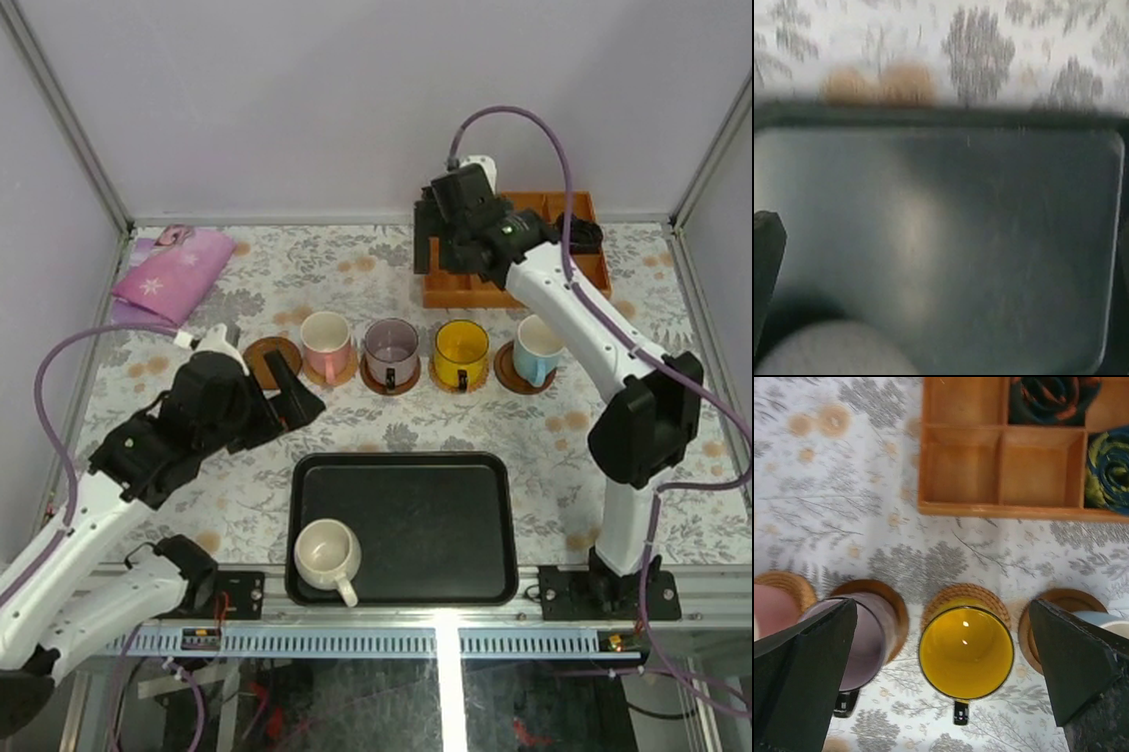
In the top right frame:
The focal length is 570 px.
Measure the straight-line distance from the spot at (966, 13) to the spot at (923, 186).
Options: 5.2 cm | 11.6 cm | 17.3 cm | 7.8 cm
11.6 cm

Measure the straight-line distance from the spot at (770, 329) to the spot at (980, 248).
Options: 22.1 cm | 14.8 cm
14.8 cm

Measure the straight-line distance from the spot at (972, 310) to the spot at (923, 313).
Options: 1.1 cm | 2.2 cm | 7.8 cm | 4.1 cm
4.1 cm

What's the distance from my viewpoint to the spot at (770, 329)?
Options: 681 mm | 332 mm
332 mm

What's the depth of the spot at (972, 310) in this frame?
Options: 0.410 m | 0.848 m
0.410 m

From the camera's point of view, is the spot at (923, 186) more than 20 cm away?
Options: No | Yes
Yes

